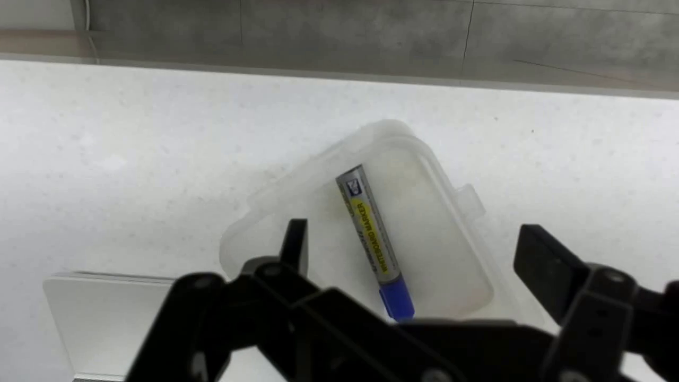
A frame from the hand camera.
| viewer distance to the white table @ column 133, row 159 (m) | 0.26 |
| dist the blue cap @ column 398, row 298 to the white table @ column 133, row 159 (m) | 0.21 |
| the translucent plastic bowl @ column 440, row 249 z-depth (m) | 0.28 |
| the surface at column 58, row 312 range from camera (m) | 0.29 |
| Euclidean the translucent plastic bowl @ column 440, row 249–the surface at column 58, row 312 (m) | 0.29 |
